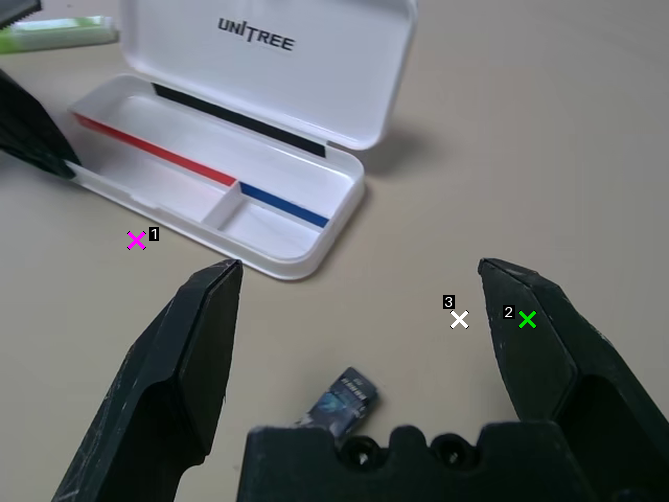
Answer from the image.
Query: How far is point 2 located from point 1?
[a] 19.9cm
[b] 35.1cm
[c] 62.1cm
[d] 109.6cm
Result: a
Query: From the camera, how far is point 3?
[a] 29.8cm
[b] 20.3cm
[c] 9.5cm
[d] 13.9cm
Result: b
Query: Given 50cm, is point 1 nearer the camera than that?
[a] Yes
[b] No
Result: a
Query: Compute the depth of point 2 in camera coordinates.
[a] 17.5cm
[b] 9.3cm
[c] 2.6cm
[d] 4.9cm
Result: b
